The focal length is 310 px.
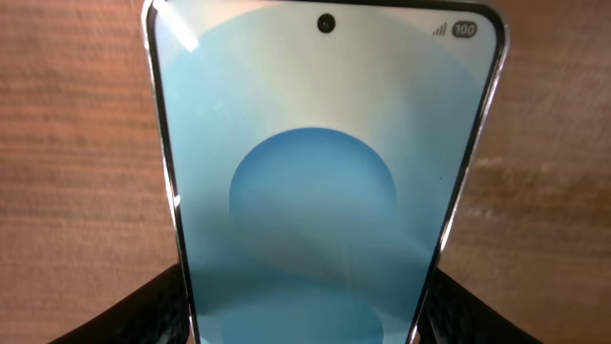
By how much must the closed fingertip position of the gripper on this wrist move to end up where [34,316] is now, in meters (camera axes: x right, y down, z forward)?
(-0.093, 0.016, 0.011)

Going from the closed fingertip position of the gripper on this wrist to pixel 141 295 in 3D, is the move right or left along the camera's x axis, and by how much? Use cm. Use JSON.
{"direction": "left", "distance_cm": 3.7}

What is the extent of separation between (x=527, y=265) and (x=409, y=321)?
0.043 meters

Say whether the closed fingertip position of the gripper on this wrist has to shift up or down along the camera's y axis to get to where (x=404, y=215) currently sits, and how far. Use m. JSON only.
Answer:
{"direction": "up", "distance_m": 0.024}

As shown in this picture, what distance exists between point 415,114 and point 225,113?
3.8cm

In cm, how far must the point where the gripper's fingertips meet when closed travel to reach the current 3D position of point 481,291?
5.9

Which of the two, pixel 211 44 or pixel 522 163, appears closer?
pixel 211 44

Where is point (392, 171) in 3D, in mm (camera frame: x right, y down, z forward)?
(19, 0, 67)

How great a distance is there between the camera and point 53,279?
9.9 centimetres

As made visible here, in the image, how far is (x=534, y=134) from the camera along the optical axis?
0.077 meters

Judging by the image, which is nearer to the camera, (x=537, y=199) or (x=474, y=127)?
(x=474, y=127)

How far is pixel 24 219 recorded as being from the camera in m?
0.089

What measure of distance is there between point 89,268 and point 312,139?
0.280 ft

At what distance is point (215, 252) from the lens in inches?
2.94

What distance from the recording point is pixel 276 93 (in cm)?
6.0

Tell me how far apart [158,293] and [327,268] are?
0.043 meters

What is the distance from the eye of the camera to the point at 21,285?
10.0 centimetres

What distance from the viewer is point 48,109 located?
75 mm

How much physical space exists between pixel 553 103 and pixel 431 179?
0.120 ft

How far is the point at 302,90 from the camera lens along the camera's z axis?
6.0cm

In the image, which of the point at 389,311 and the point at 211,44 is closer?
the point at 211,44

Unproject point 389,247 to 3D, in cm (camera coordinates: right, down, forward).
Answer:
(2.0, 1.8, 7.5)

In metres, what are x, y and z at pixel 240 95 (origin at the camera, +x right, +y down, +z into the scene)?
(-0.013, -0.015, 0.060)

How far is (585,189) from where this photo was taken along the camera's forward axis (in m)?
0.083

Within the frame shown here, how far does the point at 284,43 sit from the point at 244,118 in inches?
0.64
